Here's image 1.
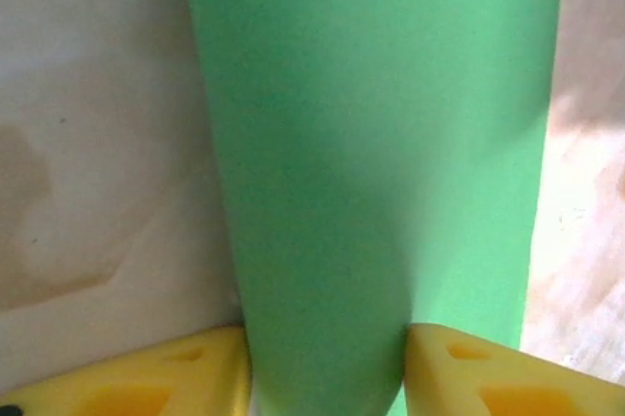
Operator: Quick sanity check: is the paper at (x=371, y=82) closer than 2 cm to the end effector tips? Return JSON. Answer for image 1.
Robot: {"answer": false}
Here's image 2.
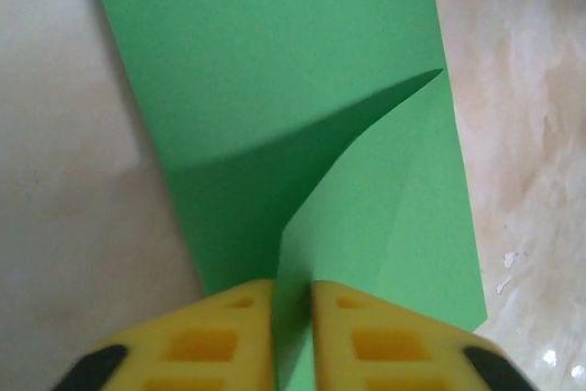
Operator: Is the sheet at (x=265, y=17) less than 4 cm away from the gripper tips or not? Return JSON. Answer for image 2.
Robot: {"answer": false}
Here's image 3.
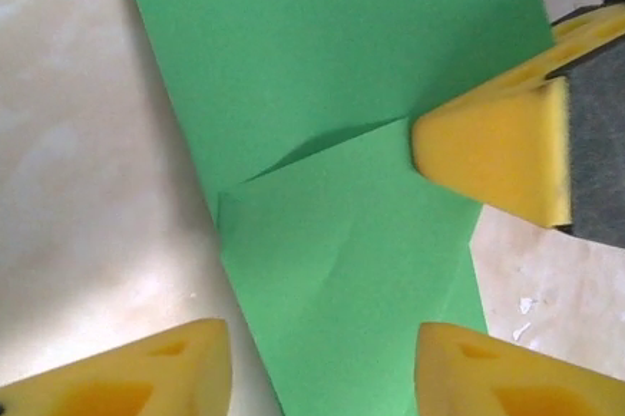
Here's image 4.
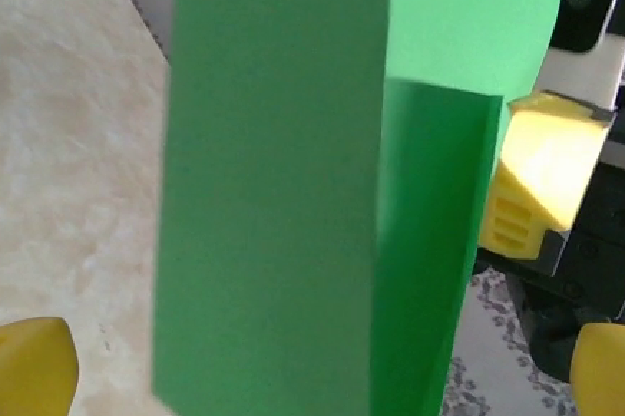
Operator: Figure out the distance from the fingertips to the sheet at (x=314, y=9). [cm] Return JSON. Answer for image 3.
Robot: {"answer_cm": 8.8}
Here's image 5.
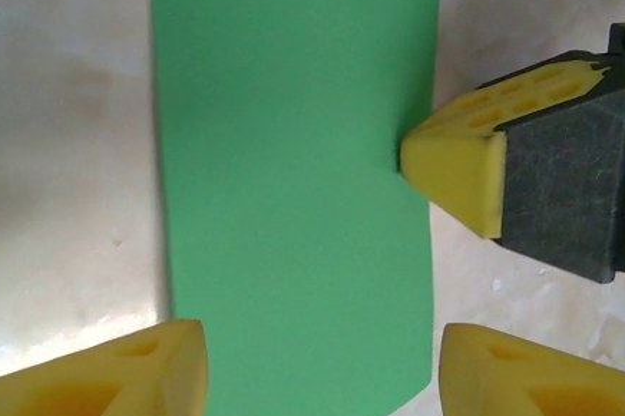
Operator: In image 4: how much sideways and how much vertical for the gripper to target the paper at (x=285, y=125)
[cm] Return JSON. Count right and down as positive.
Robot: {"right_cm": -0.6, "down_cm": -3.4}
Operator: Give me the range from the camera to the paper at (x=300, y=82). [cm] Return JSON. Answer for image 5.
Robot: {"answer_cm": 15.5}
